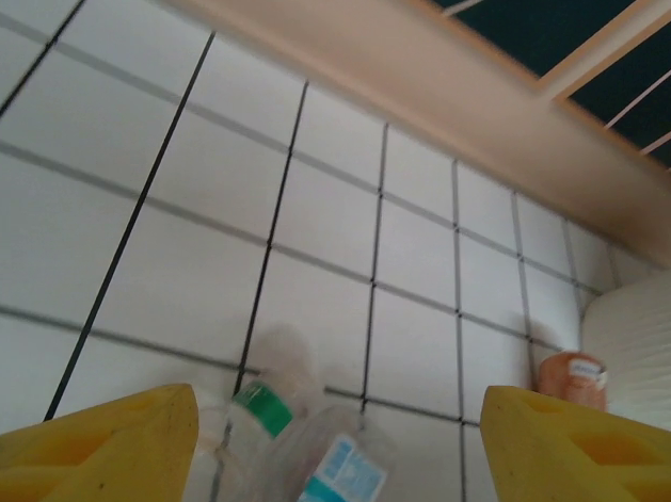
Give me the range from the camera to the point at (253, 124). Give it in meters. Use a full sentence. The distance from the camera to the point at (253, 124) is 0.380 m.
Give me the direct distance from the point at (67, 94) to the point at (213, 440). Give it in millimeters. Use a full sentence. The real-world distance between the point at (67, 94) and the point at (213, 440) is approximately 266 mm.
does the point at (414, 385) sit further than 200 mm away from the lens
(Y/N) Y
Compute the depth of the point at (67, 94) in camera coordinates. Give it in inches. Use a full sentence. In camera coordinates, the point at (67, 94) has a depth of 12.0 in.
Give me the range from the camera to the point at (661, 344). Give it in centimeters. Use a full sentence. In camera coordinates, the point at (661, 344) has a depth of 40.9 cm.
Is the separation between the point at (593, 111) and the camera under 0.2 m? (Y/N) N
